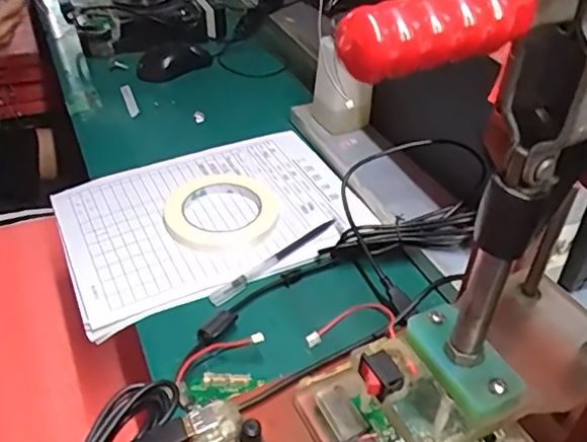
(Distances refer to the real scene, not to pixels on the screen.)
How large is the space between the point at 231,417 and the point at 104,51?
68.1 centimetres

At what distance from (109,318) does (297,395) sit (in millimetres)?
208

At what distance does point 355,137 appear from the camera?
0.672 m

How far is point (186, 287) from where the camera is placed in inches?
20.07

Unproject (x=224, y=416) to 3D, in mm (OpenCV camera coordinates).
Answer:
(-40, 113, 341)

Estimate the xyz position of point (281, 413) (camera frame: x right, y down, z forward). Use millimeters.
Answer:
(-7, 114, 348)

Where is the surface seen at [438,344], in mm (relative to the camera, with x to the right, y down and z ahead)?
(74, 63, 299)

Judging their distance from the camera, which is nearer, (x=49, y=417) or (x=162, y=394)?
(x=162, y=394)

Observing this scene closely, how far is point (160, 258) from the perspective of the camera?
54.2 cm

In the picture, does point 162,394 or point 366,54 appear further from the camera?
point 162,394

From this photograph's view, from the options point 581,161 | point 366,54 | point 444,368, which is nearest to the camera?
point 366,54

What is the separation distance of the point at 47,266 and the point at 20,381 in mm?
135

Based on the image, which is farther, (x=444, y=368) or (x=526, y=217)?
(x=444, y=368)

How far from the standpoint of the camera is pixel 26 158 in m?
1.149

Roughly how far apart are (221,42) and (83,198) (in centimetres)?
40.2

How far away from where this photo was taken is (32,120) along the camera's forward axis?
1.110m

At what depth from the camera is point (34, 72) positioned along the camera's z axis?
107.5cm

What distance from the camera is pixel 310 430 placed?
0.342 meters

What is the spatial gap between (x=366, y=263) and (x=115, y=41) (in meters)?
0.540

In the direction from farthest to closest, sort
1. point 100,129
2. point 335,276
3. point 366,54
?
point 100,129
point 335,276
point 366,54

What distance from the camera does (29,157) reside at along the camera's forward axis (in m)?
1.151

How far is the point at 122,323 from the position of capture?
1.613 feet

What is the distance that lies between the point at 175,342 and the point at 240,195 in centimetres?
16.4
